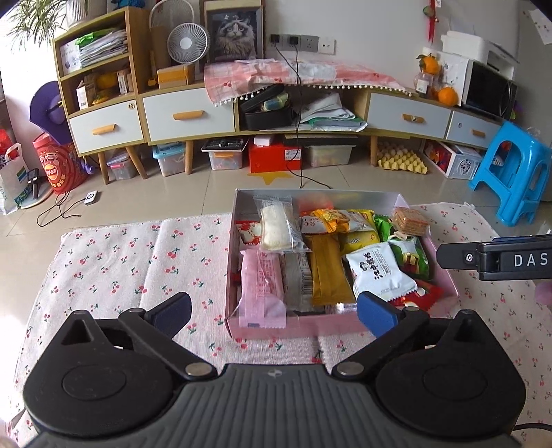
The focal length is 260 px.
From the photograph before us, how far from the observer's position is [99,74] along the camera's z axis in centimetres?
79.5

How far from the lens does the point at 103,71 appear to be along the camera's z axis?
2.647ft

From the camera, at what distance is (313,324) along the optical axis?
21.9 cm

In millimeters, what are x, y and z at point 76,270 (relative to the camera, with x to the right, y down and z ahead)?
(-286, 52, 288)

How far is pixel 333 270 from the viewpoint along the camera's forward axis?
26.0 centimetres

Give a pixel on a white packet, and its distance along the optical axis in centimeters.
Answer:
[377,272], 24.2 centimeters

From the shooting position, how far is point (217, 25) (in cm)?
82.6

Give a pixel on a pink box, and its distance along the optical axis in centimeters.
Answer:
(304,326), 22.1 centimeters

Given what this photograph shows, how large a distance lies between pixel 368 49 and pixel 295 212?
1145mm

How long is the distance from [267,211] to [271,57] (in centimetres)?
101.1

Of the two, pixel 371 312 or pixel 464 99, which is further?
pixel 464 99

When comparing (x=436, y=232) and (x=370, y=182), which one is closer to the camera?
(x=436, y=232)

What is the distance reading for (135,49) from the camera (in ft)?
2.210

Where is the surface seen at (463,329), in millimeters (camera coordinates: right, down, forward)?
(71, 36, 72)

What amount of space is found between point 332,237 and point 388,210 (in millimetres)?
144

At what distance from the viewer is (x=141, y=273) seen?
0.965 feet

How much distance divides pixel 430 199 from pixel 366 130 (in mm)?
419

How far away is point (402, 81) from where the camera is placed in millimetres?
1036

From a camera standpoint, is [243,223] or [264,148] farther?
[264,148]

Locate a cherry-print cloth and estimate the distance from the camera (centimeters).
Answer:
(137, 261), 30.9 centimeters

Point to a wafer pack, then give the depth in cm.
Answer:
(408,220), 28.0 cm

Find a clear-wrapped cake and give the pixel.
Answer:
[276, 227]

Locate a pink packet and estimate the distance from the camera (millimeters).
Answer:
(260, 286), 218 millimeters
